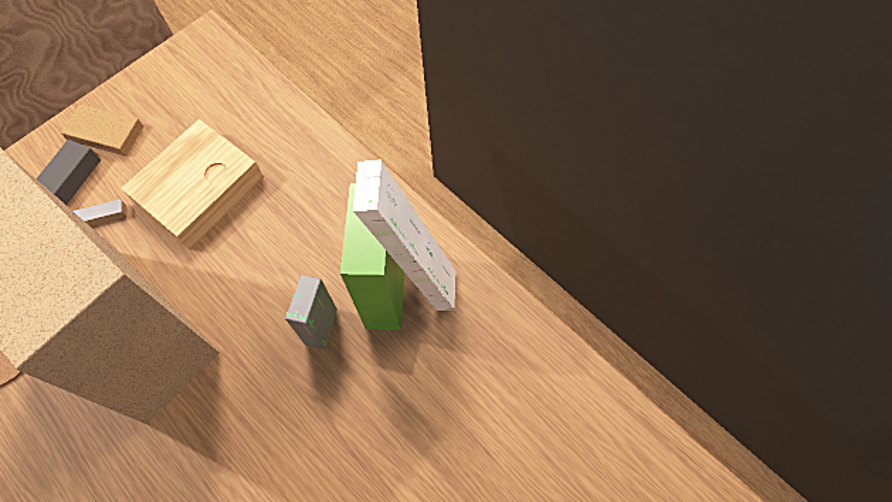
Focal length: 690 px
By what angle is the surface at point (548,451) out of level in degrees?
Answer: roughly 0 deg
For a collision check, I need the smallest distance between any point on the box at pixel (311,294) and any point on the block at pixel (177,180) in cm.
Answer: roughly 15 centimetres
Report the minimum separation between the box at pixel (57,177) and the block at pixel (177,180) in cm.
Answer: roughly 7 centimetres
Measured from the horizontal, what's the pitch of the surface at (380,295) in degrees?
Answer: roughly 90 deg
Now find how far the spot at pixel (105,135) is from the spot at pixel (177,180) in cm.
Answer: roughly 12 centimetres
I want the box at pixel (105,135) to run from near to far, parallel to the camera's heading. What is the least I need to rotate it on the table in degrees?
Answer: roughly 69 deg
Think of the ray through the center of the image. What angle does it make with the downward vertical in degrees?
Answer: roughly 23 deg
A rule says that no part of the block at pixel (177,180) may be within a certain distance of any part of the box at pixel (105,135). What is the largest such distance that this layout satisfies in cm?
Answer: roughly 5 centimetres
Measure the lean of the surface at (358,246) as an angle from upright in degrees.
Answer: roughly 90 deg
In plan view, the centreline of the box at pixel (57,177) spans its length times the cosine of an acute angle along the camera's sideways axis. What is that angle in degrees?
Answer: roughly 66 deg
